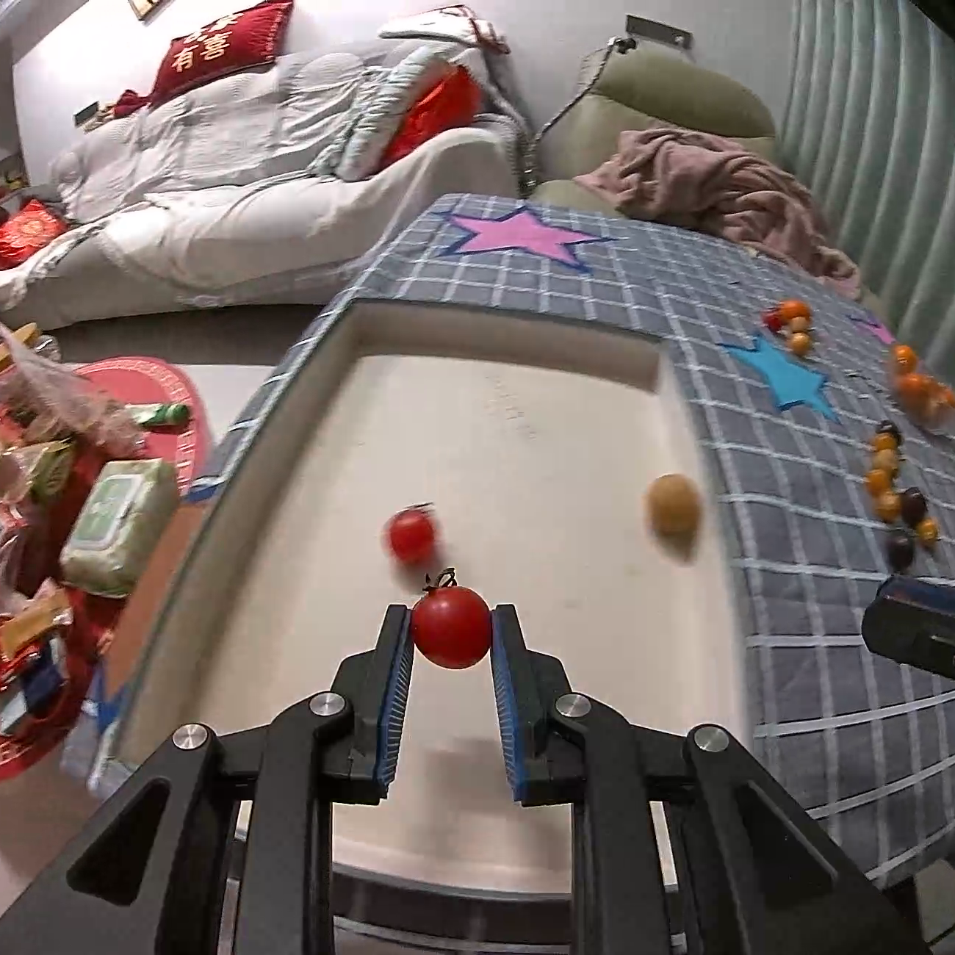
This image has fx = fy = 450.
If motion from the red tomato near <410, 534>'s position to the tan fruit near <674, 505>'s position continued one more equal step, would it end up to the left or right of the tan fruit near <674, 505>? Right.
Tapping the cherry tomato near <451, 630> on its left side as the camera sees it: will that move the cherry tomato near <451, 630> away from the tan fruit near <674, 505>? No.
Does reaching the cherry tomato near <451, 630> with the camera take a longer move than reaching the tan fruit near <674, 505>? No.
